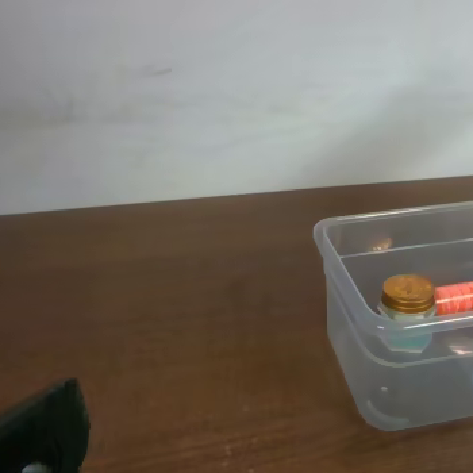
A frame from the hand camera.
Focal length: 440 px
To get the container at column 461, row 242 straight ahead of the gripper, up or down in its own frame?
Down.
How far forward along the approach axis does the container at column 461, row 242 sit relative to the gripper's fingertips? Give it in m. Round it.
Roughly 0.26 m.
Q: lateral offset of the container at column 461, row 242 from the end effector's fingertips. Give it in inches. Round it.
Right by 5 in.
